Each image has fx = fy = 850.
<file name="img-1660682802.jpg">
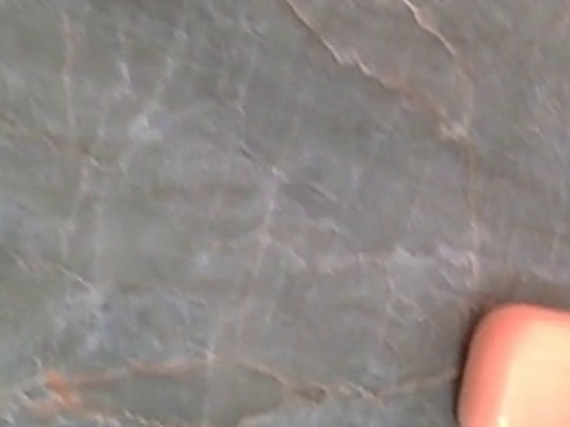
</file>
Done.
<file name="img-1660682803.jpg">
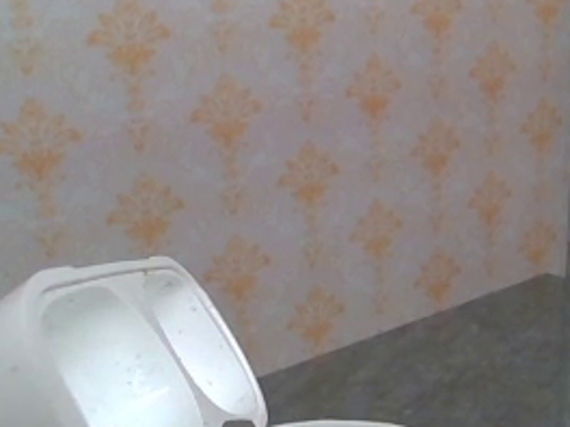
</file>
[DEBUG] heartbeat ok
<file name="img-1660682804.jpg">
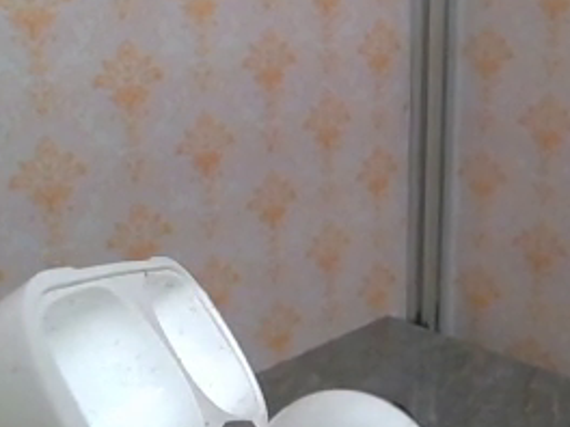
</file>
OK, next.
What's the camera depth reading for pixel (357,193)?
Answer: 33.3 inches
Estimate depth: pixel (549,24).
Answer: 30.4 inches
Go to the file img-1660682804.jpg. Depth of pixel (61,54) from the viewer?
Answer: 23.7 inches
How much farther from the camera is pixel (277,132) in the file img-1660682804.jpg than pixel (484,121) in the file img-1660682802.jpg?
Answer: 20.5 inches
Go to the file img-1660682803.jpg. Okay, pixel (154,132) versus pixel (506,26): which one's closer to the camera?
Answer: pixel (154,132)
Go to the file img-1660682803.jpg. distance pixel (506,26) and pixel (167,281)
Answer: 29.4 inches
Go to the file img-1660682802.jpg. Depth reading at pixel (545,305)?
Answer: 10.4 inches
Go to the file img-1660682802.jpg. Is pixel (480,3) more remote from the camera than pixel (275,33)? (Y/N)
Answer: Y
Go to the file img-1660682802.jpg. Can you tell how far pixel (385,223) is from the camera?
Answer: 8.6 inches
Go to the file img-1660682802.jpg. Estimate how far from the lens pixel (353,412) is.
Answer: 8.7 inches
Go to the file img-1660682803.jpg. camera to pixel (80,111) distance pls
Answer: 22.6 inches
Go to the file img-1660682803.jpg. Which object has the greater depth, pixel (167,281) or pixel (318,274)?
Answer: pixel (318,274)
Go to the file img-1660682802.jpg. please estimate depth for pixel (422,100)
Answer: 8.7 inches
